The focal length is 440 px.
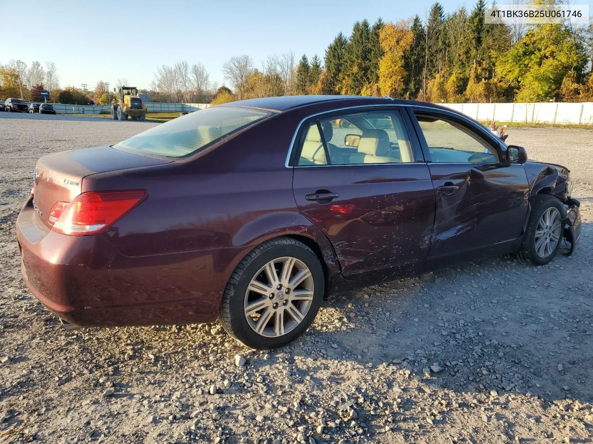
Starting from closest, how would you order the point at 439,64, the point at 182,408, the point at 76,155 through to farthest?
1. the point at 182,408
2. the point at 76,155
3. the point at 439,64

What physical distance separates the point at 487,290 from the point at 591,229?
10.0 ft

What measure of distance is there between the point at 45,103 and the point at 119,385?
5965 centimetres

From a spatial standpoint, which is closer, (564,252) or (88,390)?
(88,390)

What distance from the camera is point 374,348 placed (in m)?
3.11

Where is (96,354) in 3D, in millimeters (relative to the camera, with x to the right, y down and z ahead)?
(-1301, 861, 2895)

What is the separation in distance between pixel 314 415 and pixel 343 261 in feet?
3.76

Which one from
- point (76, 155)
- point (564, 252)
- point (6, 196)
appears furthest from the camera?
point (6, 196)

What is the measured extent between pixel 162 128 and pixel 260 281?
5.19ft

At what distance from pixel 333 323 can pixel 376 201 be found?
100 centimetres

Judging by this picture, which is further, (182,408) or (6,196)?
(6,196)

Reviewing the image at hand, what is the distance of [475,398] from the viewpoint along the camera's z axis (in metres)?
2.61

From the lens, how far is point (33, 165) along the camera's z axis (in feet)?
35.1

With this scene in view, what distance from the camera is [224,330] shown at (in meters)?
3.27

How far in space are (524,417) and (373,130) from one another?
7.37ft

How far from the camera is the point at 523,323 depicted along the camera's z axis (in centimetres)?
351

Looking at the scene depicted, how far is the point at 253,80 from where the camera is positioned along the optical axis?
7719 centimetres

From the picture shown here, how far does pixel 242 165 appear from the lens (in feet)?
9.16

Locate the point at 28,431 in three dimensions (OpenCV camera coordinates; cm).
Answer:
(-133, 104, 221)

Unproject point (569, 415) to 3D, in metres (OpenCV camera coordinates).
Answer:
(1.52, 1.08, 2.48)

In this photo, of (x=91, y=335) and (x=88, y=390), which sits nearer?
(x=88, y=390)

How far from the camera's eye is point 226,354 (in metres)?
2.96

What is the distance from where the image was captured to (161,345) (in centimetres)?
304
